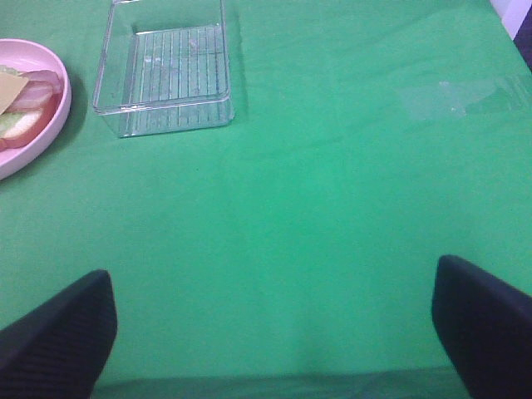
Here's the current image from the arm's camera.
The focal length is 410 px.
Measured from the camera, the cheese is 432 millimetres away.
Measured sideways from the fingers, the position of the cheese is 254 millimetres left.
